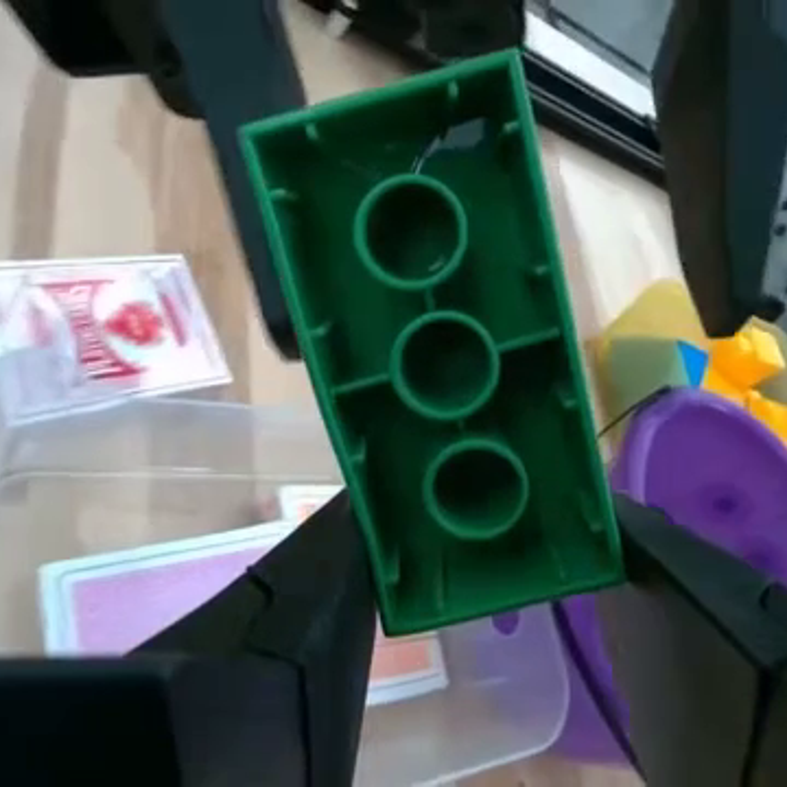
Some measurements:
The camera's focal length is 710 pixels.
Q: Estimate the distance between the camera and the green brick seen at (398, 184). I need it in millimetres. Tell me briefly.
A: I'd estimate 80 mm.
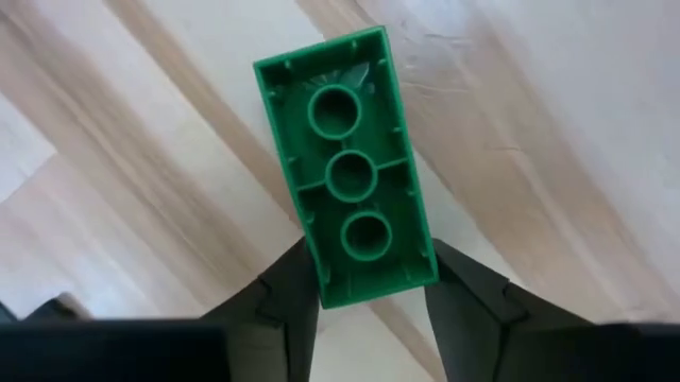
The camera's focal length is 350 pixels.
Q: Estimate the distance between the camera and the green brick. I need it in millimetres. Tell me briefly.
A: I'd estimate 81 mm.
